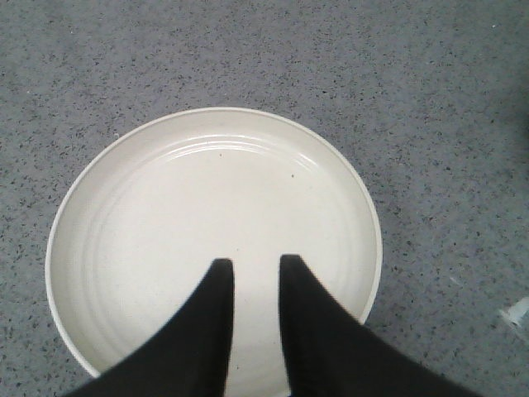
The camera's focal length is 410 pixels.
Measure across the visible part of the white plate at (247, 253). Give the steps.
True size ≈ 19.6 cm
Opposite edges: (54, 223), (379, 275)
Apparent size = √((379 - 54)² + (275 - 223)²) = 329 px
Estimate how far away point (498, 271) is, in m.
0.263
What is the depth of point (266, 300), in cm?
25.0
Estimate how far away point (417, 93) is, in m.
0.354
